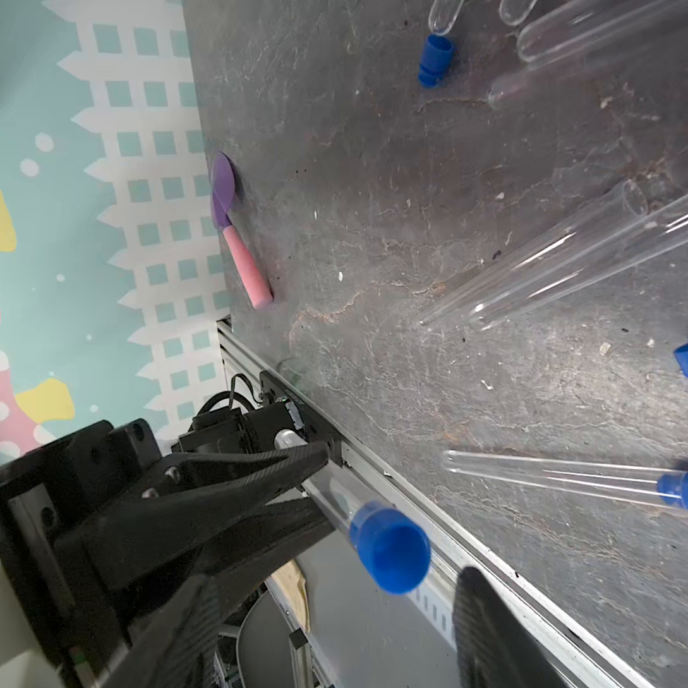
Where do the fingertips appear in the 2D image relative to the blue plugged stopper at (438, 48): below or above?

Below.

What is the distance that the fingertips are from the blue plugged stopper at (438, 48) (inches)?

9.8 inches.

